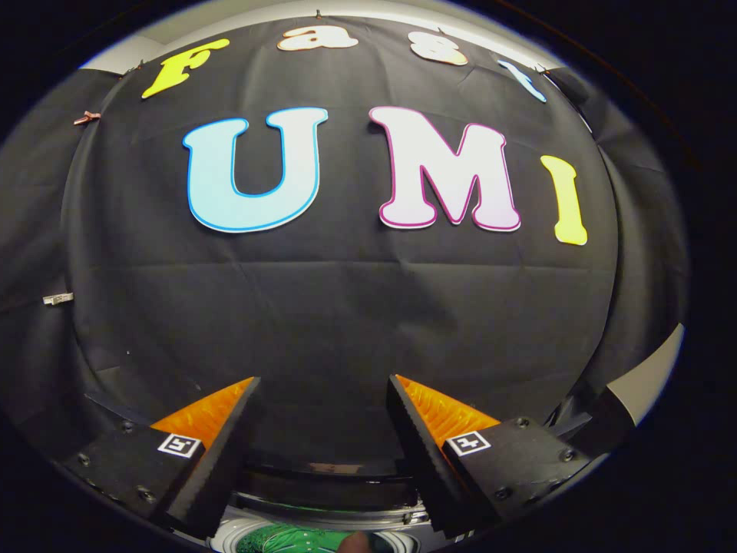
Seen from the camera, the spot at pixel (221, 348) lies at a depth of 0.45 m.
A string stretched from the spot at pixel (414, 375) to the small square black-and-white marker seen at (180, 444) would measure 0.53 m.
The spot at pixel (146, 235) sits 0.39 m from the camera.
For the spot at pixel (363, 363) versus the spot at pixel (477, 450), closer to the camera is the spot at pixel (477, 450).
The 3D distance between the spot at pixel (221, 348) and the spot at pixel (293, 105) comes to 0.63 m.
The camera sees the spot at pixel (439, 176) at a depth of 0.46 m.
